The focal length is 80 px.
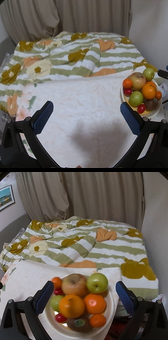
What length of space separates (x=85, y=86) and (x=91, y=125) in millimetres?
152

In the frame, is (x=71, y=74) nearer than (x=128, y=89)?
No

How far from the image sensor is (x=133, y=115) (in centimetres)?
7.3

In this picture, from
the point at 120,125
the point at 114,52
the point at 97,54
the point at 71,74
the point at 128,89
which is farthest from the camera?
the point at 114,52

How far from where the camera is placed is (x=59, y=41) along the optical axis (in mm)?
871

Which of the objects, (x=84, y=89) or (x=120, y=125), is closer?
(x=120, y=125)

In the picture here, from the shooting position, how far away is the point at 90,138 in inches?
8.11

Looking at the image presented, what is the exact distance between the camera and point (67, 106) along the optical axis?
0.28 metres

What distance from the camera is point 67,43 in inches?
34.89

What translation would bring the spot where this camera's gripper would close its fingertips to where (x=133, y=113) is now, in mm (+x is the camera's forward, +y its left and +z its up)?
(-57, -52, -9)

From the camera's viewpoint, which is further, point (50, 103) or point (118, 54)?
point (118, 54)

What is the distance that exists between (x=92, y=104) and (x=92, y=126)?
80mm

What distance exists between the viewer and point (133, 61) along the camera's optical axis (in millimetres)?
615

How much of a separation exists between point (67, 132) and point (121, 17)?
1525mm

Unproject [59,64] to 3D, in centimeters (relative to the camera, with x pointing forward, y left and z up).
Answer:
(66.3, 21.2, 17.2)

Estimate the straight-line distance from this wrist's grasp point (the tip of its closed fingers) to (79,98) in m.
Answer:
0.16

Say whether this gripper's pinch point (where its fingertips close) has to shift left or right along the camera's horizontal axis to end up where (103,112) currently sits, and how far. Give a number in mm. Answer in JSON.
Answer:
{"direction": "right", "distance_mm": 58}

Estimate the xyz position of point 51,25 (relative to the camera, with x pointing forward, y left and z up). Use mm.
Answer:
(845, 489, 837)

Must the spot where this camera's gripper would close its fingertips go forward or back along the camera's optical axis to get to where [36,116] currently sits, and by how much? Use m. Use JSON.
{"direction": "back", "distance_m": 0.060}

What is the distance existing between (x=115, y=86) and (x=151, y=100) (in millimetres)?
157

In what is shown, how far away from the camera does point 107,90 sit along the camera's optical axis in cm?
29.6

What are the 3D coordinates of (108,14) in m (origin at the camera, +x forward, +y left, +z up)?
(0.836, -0.375, 1.064)

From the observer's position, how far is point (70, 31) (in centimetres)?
109.6

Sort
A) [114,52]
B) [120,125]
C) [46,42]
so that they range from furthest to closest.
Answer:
[46,42] > [114,52] > [120,125]

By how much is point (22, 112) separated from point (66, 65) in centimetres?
51.2

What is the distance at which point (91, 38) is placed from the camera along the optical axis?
2.890ft

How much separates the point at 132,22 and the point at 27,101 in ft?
4.85
